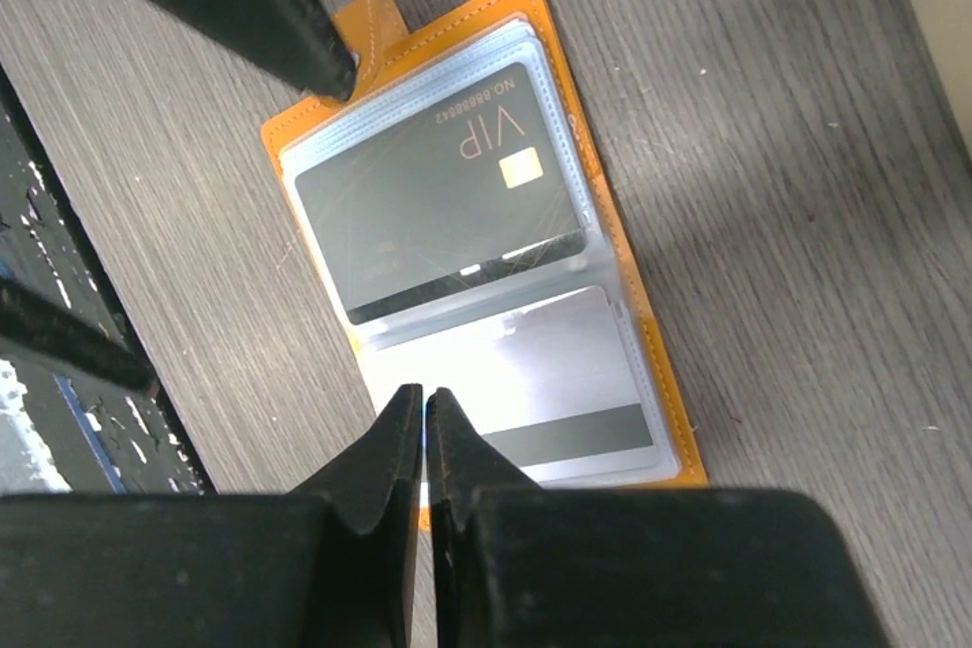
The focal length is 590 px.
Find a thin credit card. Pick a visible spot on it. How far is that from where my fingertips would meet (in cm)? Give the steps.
Where the fingertips would meet: at (421, 399), depth ≈ 14.9 cm
Thin credit card: at (438, 207), depth ≈ 17.6 cm
Forward = object depth - fingertip depth = 17.6 - 14.9 = 2.7 cm
Right of the fingertips ≈ 0.4 cm
Down from the fingertips ≈ -5.4 cm
Total distance = √(forward² + right² + down²) = √(2.7² + 0.4² + (-5.4)²) = 6.1 cm
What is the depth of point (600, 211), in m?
0.162
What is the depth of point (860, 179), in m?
0.139
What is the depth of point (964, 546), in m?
0.151
